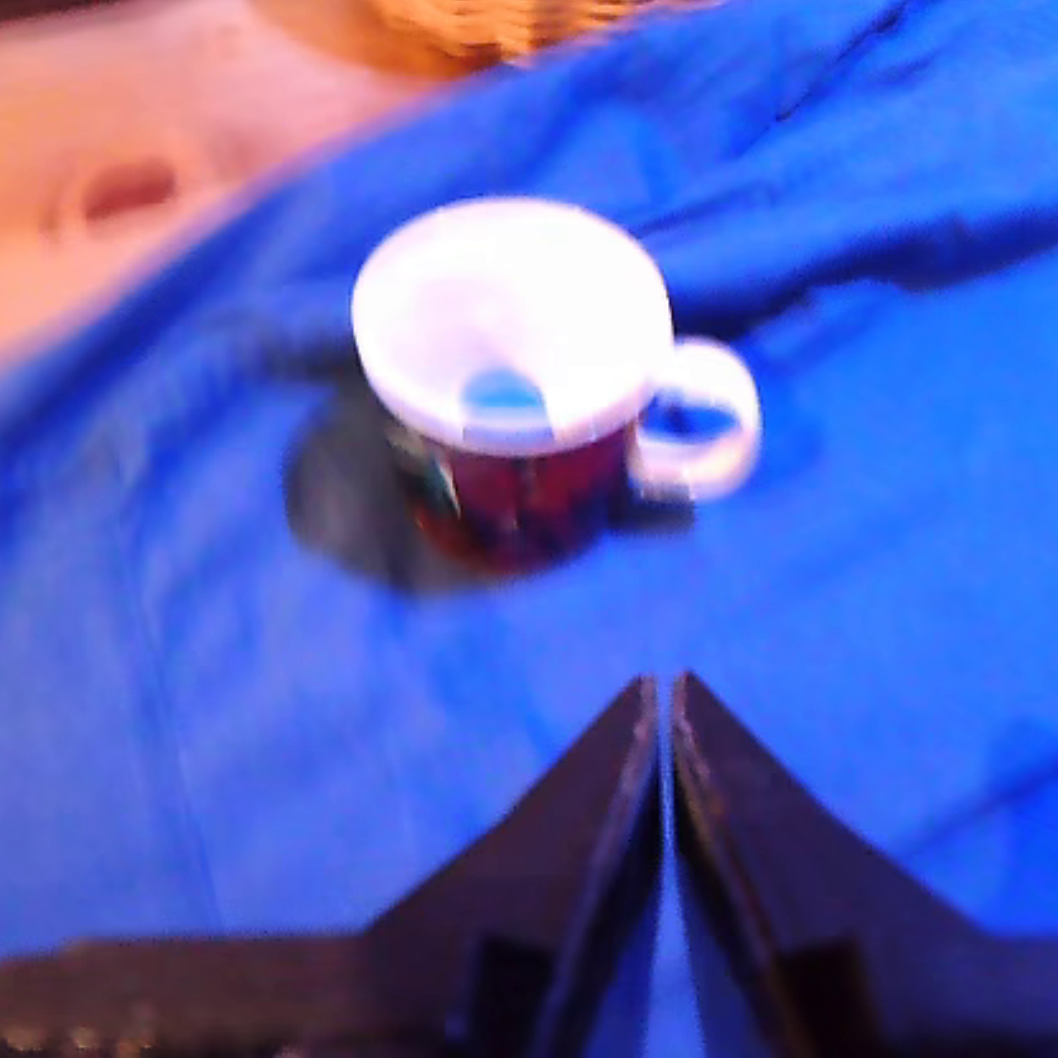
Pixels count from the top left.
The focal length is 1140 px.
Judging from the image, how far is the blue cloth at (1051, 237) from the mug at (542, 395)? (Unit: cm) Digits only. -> 23.3
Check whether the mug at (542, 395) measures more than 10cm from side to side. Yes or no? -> No.
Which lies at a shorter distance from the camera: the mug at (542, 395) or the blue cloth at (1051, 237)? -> mug
